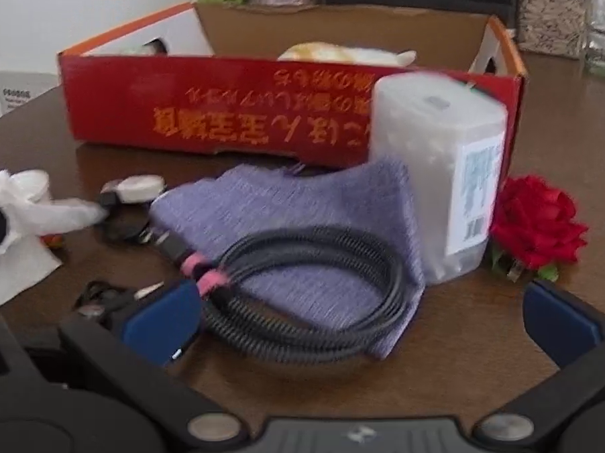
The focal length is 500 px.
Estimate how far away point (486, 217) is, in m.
0.232
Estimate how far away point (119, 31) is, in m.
0.392
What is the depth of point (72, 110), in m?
0.339
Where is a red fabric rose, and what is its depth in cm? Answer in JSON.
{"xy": [535, 228], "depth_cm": 23.7}
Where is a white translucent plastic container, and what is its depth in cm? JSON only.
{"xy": [430, 122], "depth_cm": 20.8}
